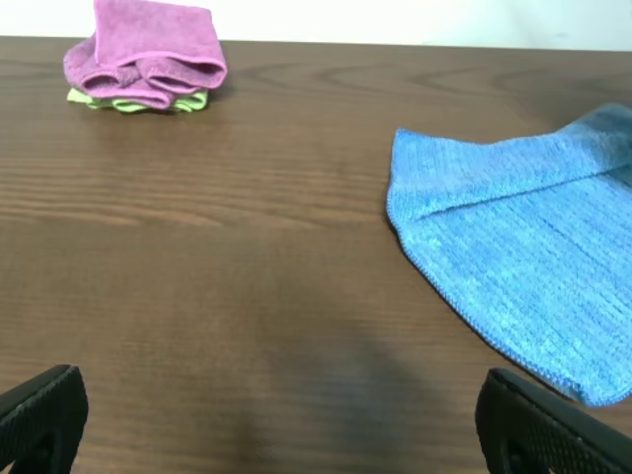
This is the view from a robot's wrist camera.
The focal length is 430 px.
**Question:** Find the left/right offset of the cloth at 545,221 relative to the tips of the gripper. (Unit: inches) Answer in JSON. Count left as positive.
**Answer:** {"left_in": -8.2}

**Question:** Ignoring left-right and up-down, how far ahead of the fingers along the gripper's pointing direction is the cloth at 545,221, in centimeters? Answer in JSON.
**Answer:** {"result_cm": 23.1}

